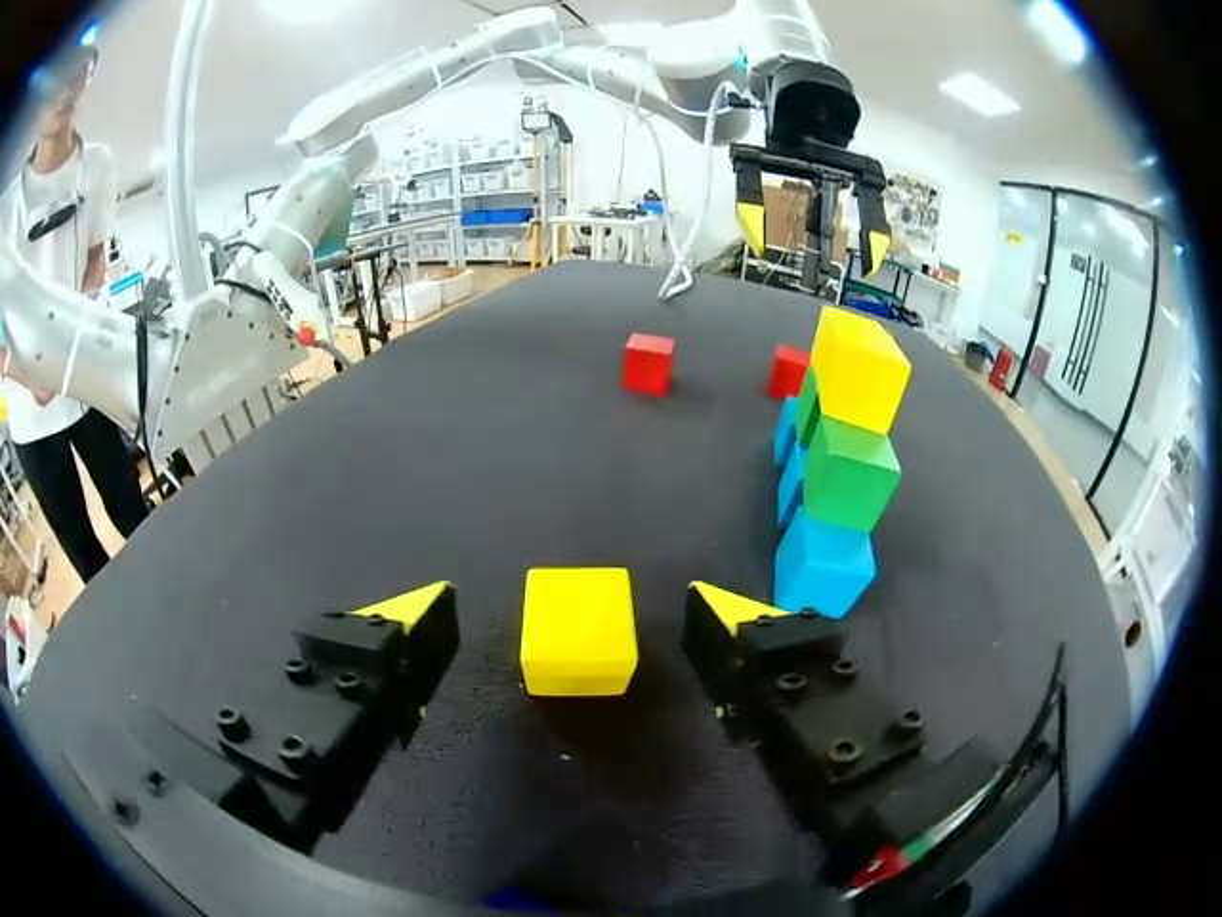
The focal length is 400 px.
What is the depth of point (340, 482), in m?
0.183
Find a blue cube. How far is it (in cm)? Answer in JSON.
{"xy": [825, 562], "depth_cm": 11.4}
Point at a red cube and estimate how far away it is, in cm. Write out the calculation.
Pixel: (646, 358)
Opposite edges: (644, 391), (651, 336)
Apparent span = √((651 − 644)² + (391 − 336)²) = 55 px
Actual span ≈ 3.7 cm
Distance from the camera = focal length × actual span / apparent span = 400 × 3.7 / 55 = 26.9 cm
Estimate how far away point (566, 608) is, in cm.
10.2
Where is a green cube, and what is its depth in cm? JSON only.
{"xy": [850, 482], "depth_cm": 11.3}
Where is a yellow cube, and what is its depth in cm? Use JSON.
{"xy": [579, 629], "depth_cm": 9.6}
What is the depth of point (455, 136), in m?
3.578
